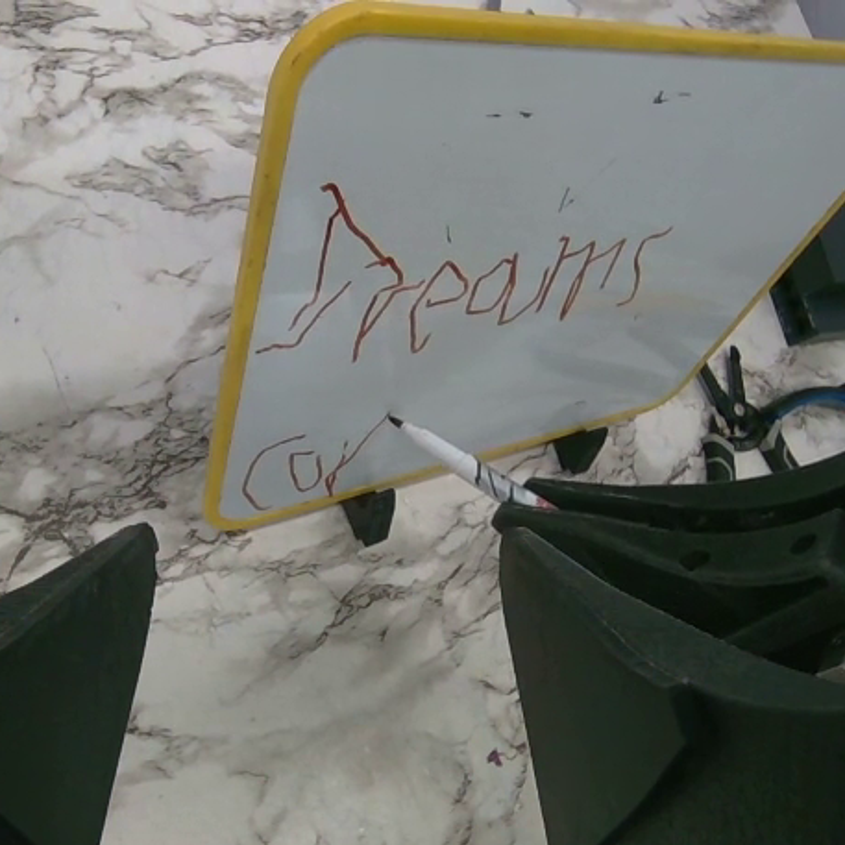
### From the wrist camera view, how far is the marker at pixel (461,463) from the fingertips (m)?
Around 0.142 meters, I'd say.

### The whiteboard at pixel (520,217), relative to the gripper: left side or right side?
The whiteboard at pixel (520,217)? right.

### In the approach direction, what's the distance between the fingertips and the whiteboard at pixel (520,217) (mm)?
Approx. 119 millimeters.

